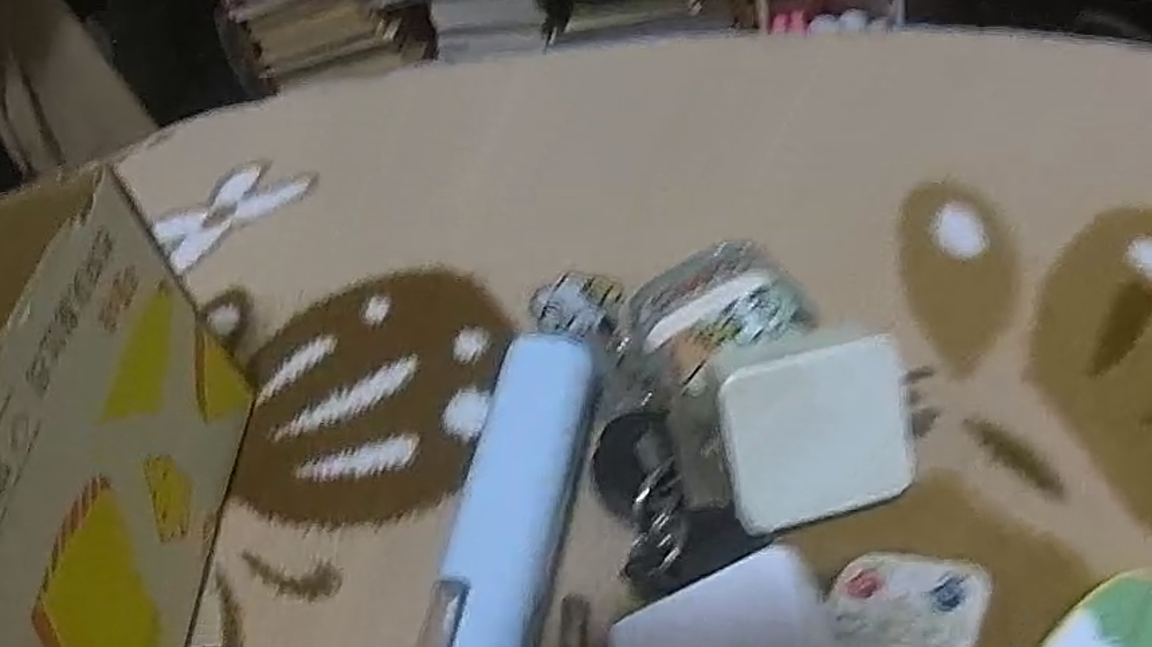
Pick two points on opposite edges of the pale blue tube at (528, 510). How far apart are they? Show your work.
Physical size ≈ 3.0 cm
Opposite edges: (460, 493), (568, 521)
Apparent size = √((568 - 460)² + (521 - 493)²) = 112 px
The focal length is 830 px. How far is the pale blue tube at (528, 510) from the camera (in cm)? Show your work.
Depth = focal length × physical size / apparent size = 830 × 3.0 / 112 = 22.2 cm
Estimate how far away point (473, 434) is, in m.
0.269
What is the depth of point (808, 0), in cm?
101.6
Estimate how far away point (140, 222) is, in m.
0.226
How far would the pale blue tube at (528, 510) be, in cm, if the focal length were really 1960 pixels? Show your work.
Depth = focal length × physical size / apparent size = 1960 × 3.0 / 112 = 52.5 cm
